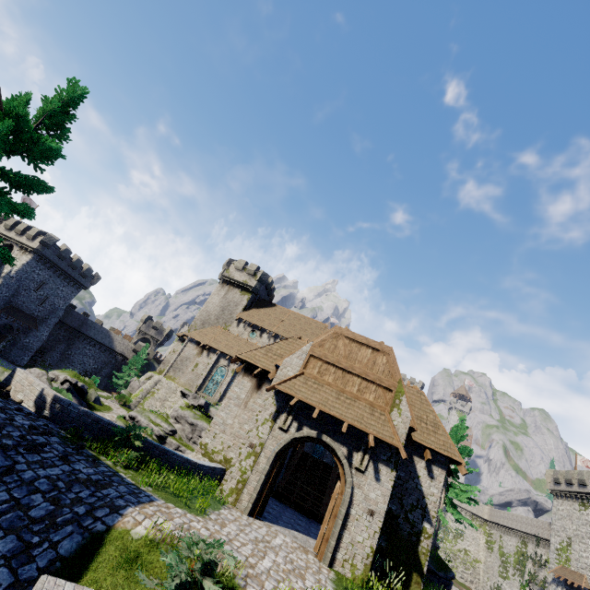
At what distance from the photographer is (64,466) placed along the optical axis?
7.75 m

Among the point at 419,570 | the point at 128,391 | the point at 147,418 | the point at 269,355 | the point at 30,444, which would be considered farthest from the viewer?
the point at 128,391

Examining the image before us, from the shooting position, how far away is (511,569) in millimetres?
53375

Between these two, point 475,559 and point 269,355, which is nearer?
point 269,355

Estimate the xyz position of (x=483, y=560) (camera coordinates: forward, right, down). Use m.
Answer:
(61.50, 39.30, 55.25)

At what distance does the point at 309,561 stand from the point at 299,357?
766cm

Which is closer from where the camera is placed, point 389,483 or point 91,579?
point 91,579

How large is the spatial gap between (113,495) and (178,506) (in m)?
2.14

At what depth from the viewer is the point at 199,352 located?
37.7m

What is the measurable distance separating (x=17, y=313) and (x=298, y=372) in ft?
160

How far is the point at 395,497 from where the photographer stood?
46.5ft

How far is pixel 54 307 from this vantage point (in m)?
47.4

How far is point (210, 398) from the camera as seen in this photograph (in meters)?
34.6

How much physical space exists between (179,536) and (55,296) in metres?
53.9

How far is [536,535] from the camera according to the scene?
50.0 metres

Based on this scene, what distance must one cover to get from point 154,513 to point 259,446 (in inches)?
230

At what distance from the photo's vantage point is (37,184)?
969cm

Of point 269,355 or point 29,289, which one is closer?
point 269,355

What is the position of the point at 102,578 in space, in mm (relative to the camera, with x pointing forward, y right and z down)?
(5613, -3657, 5394)

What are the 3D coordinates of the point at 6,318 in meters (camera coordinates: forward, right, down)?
(40.78, -39.83, 3.25)

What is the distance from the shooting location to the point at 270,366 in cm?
1745

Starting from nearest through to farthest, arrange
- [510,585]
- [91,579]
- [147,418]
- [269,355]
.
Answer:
[91,579] → [269,355] → [147,418] → [510,585]

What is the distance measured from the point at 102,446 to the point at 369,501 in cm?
999
